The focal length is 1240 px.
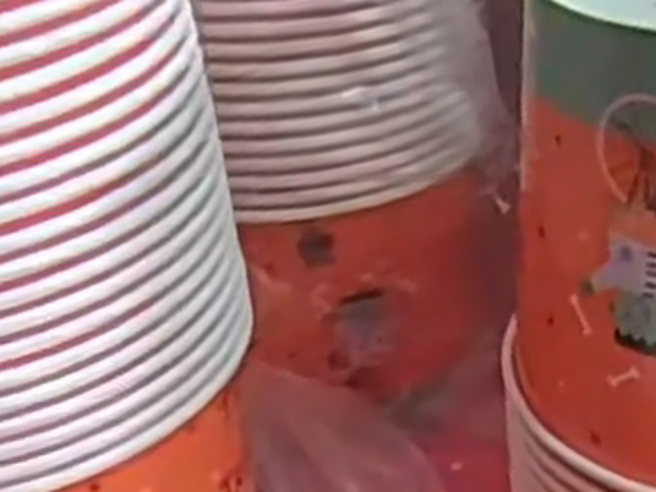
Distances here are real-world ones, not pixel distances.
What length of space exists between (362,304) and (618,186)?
0.747ft

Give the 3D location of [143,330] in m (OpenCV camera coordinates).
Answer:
(-0.058, 0.028, 0.416)

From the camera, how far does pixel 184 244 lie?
425mm

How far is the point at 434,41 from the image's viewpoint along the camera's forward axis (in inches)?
18.42

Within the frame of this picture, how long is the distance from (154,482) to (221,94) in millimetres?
143

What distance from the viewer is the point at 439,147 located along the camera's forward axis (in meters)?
0.494

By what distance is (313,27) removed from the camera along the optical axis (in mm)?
458

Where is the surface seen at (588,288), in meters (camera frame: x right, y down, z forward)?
(0.072, 0.012, 0.339)

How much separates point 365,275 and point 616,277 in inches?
8.08

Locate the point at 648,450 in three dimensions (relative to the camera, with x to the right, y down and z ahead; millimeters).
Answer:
(90, 58, 342)

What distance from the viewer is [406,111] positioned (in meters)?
0.480

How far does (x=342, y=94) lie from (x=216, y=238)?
0.078 meters

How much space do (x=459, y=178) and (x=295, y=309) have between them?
3.50 inches

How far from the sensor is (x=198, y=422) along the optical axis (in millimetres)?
418

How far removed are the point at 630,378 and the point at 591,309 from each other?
0.073 feet

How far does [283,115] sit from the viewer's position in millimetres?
472

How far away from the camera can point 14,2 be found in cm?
39.0

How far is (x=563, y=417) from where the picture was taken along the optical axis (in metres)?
0.369
